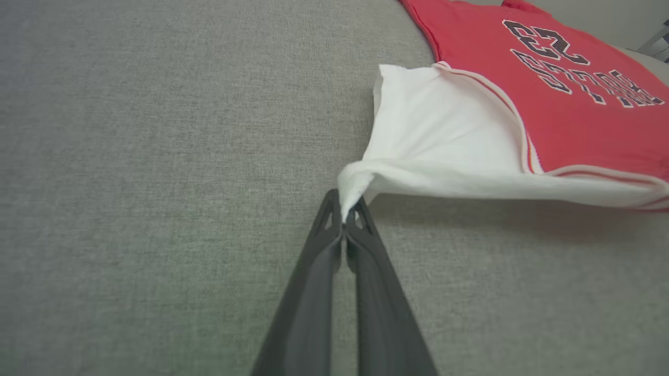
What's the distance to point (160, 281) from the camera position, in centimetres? 9.8 cm
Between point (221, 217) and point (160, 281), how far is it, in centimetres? 3.3 cm
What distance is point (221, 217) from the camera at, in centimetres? 11.4 cm
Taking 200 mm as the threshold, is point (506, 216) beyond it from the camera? no
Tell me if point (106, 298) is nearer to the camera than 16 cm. yes
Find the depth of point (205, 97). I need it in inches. 5.7 in
